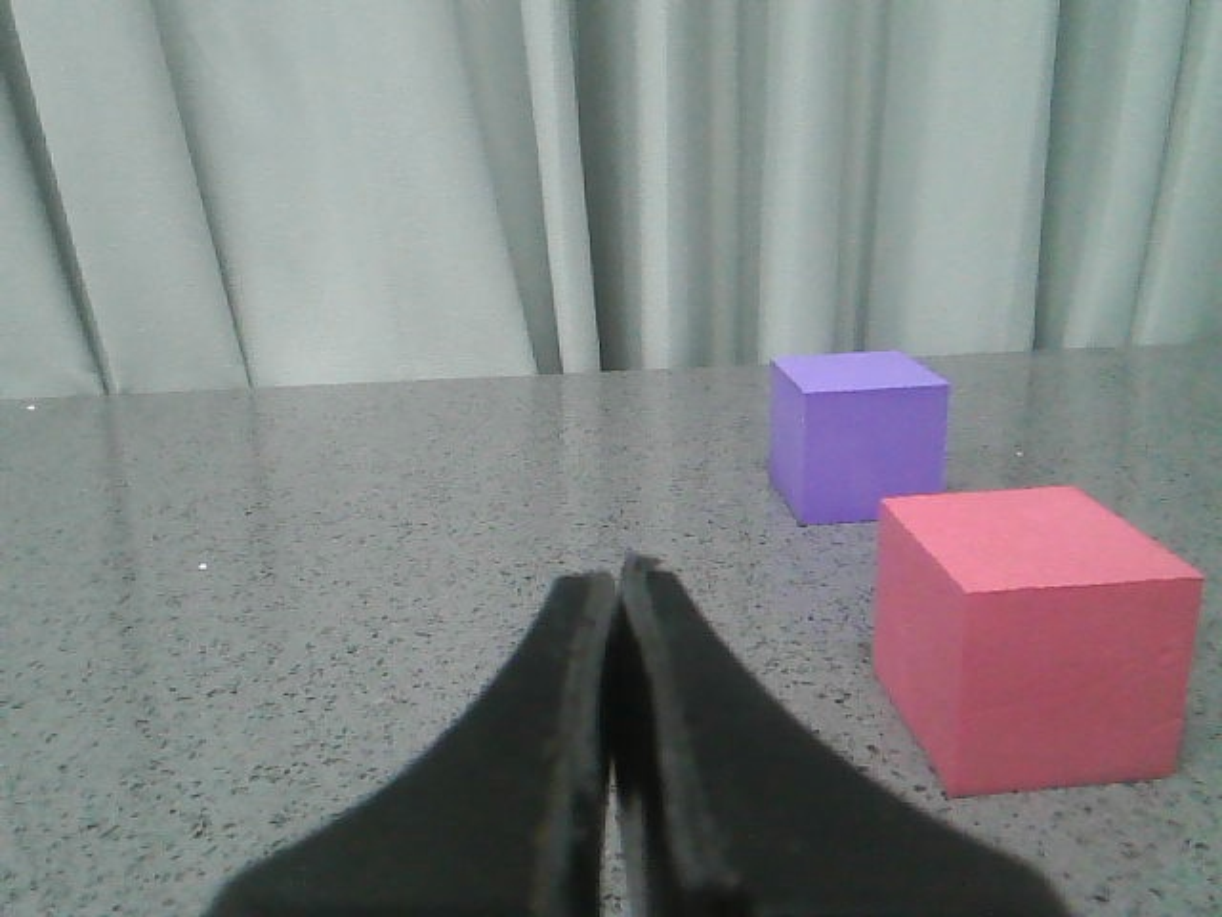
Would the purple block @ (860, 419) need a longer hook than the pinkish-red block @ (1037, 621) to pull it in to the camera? yes
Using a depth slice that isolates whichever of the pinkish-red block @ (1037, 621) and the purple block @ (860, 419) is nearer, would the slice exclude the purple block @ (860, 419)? yes
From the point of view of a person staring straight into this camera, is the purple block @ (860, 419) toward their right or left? left
